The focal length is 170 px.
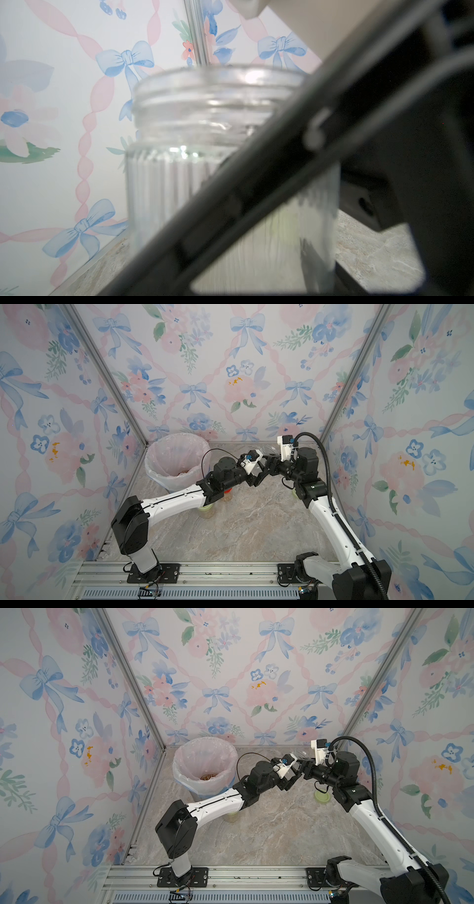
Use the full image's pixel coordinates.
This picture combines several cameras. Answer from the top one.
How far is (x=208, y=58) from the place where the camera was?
0.593 m

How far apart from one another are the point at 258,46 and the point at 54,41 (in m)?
0.456

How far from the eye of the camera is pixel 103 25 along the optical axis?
0.372 metres

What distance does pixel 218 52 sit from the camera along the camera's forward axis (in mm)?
561

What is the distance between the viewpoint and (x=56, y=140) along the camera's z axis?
1.128 feet

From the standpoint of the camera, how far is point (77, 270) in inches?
16.05

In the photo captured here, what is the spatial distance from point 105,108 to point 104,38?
147 millimetres

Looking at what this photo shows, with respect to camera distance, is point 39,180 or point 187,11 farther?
point 187,11

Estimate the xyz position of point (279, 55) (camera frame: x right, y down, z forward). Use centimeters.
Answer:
(12.9, -24.9, 46.3)

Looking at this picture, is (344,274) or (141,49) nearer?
(344,274)

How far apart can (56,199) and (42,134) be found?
0.134m

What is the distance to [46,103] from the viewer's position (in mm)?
323

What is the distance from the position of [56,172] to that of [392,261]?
717 millimetres

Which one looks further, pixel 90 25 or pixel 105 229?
pixel 105 229

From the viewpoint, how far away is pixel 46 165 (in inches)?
13.35

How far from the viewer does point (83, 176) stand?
0.392m

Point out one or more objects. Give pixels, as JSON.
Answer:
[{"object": "jar", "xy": [205, 159]}]

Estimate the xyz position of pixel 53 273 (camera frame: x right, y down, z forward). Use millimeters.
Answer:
(-411, 261, 376)
